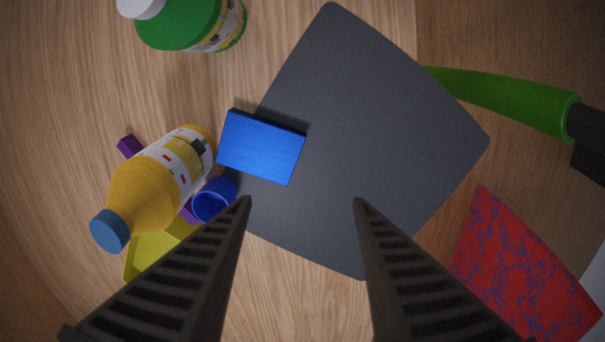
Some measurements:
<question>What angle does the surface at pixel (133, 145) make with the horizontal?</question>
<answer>~89°</answer>
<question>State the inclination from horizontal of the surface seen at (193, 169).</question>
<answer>~90°</answer>
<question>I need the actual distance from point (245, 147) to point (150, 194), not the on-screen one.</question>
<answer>~0.12 m</answer>
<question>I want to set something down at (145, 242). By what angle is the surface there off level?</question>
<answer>~0°</answer>
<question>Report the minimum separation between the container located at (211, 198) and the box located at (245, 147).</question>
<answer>~0.02 m</answer>
